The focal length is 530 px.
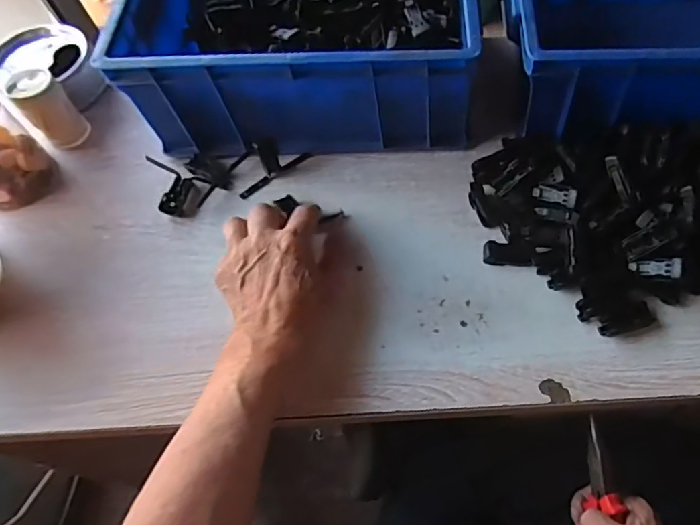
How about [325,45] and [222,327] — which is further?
[325,45]

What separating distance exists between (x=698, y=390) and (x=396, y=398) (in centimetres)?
25.2

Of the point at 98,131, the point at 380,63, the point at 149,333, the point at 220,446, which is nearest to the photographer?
the point at 220,446

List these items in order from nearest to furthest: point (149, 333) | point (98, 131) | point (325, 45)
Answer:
1. point (149, 333)
2. point (325, 45)
3. point (98, 131)

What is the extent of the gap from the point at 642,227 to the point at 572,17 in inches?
13.22

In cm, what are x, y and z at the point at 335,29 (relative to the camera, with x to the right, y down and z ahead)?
(-1.1, -24.5, 56.7)

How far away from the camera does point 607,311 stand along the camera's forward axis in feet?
1.435

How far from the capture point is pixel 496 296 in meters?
0.472

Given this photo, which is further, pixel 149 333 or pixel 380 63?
pixel 149 333

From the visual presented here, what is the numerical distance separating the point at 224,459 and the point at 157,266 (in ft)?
0.753

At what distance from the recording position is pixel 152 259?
54.8 cm

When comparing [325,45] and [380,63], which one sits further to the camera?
[325,45]

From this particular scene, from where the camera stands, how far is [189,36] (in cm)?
64.1

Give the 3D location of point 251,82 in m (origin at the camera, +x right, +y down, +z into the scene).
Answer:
(-0.086, -0.166, 0.510)

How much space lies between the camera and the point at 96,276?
55.2cm

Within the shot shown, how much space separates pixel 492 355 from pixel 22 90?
1.724 feet

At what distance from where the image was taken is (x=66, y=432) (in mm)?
474

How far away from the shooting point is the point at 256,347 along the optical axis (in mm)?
421

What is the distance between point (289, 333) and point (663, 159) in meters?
0.356

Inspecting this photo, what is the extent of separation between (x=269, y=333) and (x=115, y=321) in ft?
0.602

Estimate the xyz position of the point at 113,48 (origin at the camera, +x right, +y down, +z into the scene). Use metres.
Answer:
(-0.207, -0.193, 0.521)

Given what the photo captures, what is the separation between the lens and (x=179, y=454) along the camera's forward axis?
0.380 metres

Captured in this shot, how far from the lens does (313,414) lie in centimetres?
43.3
